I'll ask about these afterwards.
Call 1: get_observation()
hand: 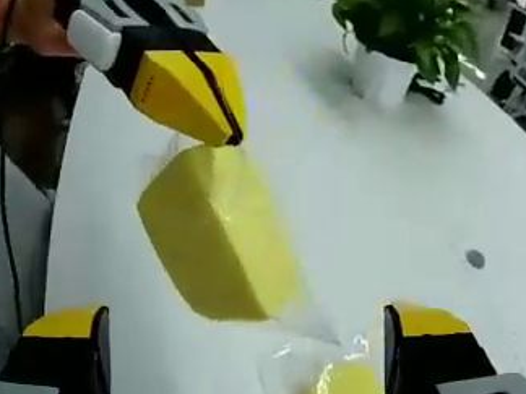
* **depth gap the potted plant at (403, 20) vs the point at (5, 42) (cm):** 37.4
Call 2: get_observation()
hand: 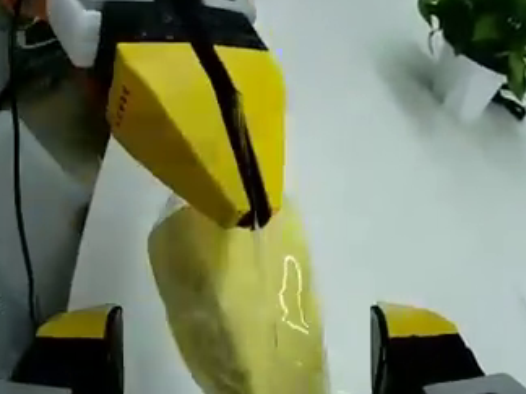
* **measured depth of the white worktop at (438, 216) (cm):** 45.0
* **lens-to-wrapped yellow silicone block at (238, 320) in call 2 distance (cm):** 9.5
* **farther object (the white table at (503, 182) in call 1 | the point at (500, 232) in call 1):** white table at (503, 182) in call 1
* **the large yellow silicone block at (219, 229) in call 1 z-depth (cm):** 15.3
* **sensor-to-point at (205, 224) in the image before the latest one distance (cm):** 15.8
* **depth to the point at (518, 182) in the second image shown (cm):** 51.6
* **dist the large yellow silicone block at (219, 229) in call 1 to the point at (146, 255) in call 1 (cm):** 28.8
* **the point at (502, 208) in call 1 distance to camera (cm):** 56.5
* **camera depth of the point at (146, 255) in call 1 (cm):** 40.6
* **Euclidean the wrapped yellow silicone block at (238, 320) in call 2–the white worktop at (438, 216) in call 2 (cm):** 44.1
